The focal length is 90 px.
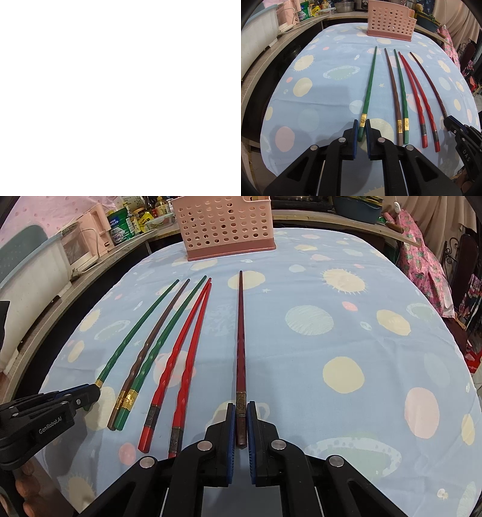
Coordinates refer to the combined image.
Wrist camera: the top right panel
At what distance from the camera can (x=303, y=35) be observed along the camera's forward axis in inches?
14.22

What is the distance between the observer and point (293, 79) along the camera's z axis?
17.0 cm

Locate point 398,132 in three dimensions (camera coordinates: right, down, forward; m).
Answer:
(0.052, 0.049, 0.118)

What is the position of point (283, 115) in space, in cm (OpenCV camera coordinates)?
(-14.7, 3.3, 12.5)

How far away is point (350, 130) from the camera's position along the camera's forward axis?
94 mm

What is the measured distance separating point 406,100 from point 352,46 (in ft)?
0.671

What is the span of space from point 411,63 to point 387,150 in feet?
0.729

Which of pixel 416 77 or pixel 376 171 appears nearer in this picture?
pixel 376 171

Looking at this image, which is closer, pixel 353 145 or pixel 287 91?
pixel 353 145

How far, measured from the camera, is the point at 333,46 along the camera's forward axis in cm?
23.5

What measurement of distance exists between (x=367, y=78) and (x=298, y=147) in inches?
6.67

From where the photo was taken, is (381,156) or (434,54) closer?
(381,156)

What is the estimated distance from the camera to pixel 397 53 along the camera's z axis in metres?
0.223

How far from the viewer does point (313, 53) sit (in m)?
0.220

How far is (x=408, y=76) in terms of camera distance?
0.176 meters

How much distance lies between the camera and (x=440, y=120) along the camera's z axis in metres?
0.126

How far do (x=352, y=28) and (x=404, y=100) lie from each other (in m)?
0.396
